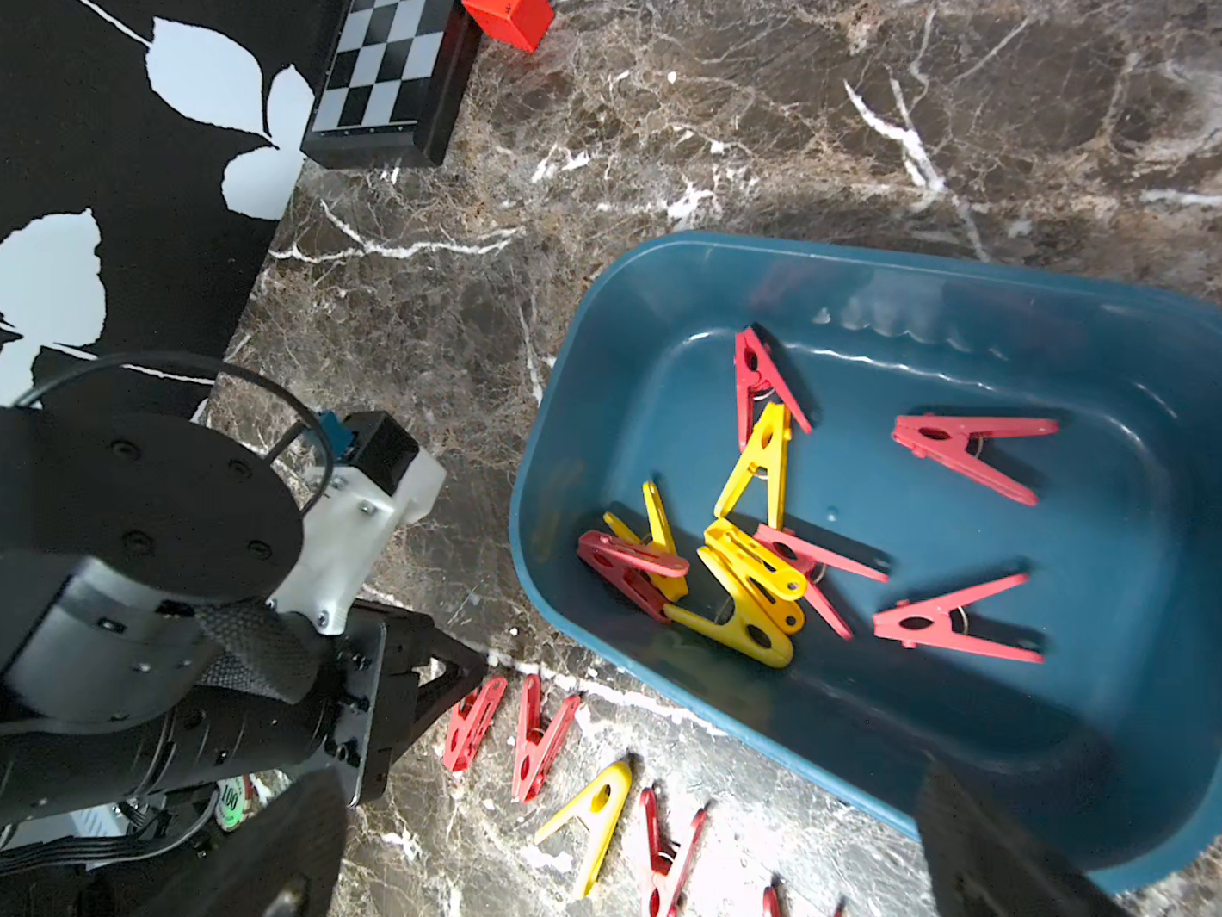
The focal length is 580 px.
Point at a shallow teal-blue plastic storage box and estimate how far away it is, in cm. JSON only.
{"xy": [1165, 545], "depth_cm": 20.3}
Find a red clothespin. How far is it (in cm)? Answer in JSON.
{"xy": [936, 437], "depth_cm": 24.2}
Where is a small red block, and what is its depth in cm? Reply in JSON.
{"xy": [506, 3], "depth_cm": 38.6}
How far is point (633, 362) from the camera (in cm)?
29.6
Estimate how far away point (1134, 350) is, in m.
0.184
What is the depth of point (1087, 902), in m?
0.066
